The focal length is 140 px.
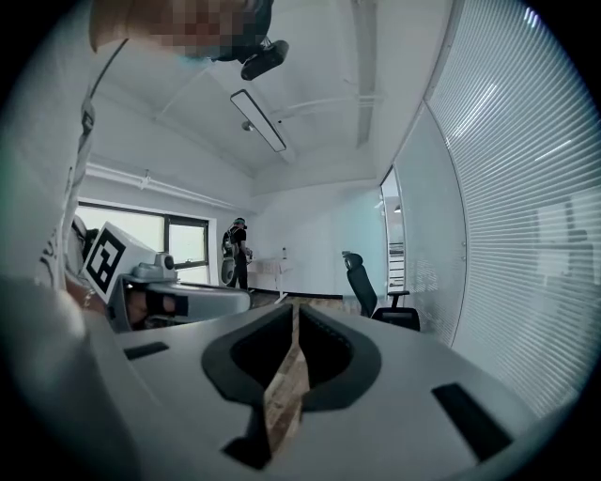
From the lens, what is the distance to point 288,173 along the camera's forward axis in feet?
10.232

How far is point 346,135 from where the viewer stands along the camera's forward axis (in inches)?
95.74

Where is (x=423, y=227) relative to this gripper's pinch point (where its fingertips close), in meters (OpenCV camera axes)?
(1.254, -0.163, 1.057)

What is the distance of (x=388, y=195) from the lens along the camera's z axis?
2.427 meters

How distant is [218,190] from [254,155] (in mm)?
1124

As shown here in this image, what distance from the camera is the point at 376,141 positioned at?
210.4 cm

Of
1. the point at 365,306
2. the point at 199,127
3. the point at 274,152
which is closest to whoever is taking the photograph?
the point at 365,306

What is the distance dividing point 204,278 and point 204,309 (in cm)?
325.0

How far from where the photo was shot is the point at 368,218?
8.481 feet

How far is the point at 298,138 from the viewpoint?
98.88 inches

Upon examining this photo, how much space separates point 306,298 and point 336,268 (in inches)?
36.47

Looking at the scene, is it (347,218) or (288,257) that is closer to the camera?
(347,218)

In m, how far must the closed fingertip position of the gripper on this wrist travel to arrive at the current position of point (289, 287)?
3.162

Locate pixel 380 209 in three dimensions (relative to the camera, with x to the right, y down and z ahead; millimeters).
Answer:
(1562, -558, 2512)

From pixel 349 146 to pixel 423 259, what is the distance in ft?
8.906

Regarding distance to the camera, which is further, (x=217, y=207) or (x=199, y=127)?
(x=217, y=207)

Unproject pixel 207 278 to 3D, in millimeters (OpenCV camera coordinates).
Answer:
(-1998, 855, 2672)

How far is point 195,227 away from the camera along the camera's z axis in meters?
2.456

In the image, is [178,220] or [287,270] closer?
[178,220]

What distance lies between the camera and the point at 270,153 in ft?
9.331

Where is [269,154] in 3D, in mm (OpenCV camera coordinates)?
(-676, -1885, 2872)

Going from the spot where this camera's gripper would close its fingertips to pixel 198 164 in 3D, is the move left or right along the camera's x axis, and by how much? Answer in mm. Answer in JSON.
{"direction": "left", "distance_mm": 1817}

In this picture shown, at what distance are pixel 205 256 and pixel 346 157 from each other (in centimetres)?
364.8

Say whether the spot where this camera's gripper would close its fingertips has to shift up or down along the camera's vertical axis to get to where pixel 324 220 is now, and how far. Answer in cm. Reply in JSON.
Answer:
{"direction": "up", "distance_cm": 42.9}

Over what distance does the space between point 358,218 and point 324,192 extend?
879mm

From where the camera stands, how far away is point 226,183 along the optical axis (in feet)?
8.846

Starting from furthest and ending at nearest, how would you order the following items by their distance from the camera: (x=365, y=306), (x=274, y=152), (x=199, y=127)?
(x=274, y=152), (x=199, y=127), (x=365, y=306)
